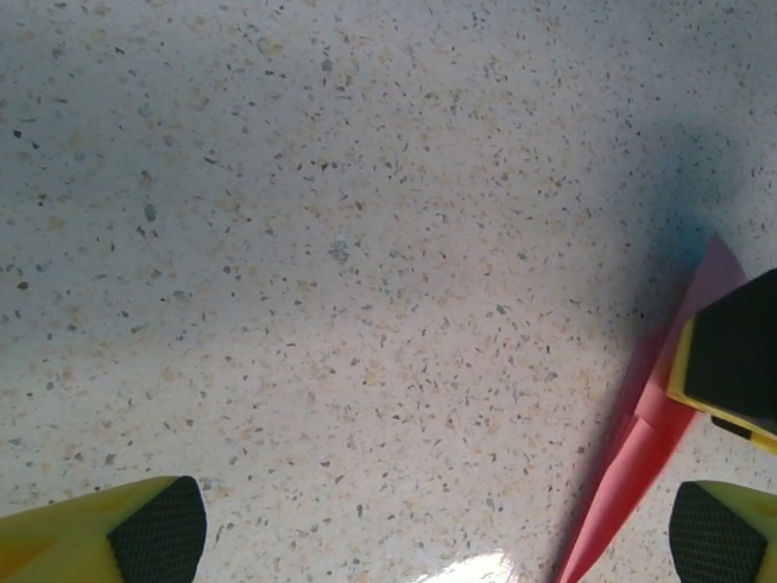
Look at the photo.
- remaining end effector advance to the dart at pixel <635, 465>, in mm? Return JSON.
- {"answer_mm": 123}
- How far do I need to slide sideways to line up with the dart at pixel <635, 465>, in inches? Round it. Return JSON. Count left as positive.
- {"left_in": -4}
